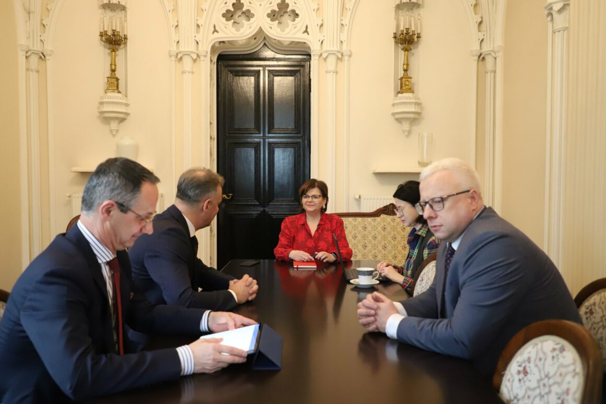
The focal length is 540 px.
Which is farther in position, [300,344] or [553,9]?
[553,9]

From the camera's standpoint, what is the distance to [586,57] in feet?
9.84

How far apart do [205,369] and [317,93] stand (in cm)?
454

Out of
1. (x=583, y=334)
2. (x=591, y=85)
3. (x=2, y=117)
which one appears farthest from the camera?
(x=2, y=117)

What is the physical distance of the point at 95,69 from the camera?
579 centimetres

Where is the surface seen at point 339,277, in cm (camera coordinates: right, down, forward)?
(21, 44, 320)

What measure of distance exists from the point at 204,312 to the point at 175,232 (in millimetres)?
533

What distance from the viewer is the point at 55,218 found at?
5.79m

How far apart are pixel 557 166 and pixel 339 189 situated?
2.51 meters

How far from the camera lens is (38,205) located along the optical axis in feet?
18.8

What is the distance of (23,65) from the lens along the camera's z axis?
220 inches

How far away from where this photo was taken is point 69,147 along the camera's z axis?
580cm

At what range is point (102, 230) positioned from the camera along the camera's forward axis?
5.45 ft

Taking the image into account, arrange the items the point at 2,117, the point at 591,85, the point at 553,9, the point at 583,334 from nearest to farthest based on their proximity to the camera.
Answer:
the point at 583,334
the point at 591,85
the point at 553,9
the point at 2,117

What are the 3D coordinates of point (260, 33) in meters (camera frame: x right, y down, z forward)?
(-0.46, -1.84, 5.89)

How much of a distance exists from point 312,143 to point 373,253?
139cm

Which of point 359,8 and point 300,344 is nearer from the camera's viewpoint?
point 300,344

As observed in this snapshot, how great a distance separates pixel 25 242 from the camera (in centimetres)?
568

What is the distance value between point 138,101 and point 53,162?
3.65 feet

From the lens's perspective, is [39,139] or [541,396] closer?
[541,396]

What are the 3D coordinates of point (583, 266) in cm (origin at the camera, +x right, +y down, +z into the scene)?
(155, 35, 299)

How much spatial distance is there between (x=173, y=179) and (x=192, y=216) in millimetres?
3273

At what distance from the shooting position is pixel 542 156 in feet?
15.2
